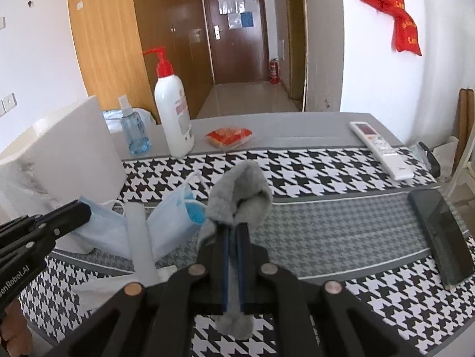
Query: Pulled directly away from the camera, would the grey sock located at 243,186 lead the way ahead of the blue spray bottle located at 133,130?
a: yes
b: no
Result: b
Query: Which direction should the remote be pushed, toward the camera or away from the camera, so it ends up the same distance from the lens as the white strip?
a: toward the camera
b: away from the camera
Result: a
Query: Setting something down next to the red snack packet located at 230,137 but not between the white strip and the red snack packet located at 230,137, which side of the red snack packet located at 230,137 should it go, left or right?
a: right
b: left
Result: a
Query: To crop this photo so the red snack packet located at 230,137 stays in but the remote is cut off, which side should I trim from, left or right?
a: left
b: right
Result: b
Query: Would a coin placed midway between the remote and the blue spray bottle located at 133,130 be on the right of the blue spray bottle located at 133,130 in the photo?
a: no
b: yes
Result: b
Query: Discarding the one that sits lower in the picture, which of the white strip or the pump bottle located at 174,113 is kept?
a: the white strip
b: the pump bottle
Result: b
